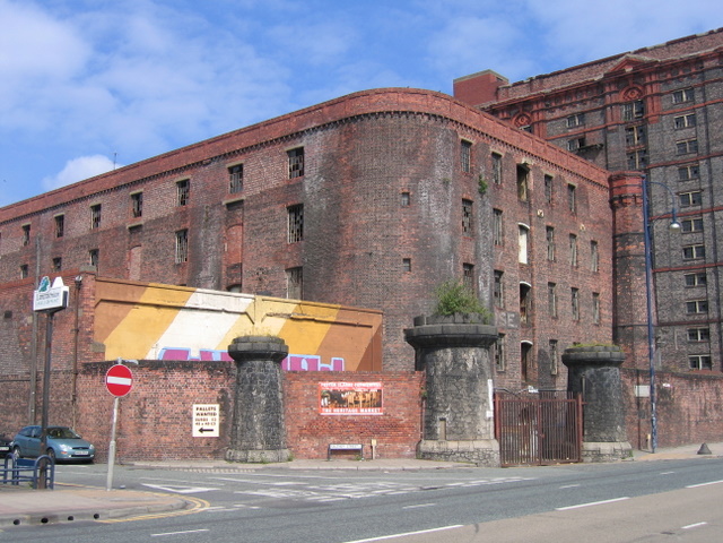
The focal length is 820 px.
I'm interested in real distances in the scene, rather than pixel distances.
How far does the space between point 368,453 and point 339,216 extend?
50.5 feet

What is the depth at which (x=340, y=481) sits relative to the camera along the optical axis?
1975 centimetres

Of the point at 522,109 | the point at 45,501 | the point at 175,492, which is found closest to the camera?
the point at 45,501

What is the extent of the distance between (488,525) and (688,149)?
51492mm

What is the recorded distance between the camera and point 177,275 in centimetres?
4606

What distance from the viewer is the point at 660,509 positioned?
13711 mm

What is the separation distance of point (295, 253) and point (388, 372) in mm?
15624

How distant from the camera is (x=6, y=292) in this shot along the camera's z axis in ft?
111

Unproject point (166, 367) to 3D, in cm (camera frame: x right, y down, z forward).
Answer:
(-605, 296, 2539)

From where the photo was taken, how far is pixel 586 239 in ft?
165

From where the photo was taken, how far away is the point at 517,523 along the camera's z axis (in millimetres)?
12141

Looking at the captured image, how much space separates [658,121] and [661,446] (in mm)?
29493

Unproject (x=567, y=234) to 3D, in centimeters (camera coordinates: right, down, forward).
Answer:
(1225, -218, 4859)

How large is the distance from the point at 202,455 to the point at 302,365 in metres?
10.4

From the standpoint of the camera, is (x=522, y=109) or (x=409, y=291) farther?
(x=522, y=109)

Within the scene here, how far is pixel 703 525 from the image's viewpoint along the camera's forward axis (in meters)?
12.0

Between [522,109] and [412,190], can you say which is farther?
[522,109]

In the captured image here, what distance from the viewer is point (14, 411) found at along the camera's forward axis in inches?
1232

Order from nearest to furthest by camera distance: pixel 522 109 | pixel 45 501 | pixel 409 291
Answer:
pixel 45 501, pixel 409 291, pixel 522 109

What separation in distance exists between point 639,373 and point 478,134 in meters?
14.3

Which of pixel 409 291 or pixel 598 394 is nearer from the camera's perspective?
pixel 598 394

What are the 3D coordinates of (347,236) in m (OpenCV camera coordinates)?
(-0.66, -1.60, 37.97)

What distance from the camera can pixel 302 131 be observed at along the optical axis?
41.3 metres
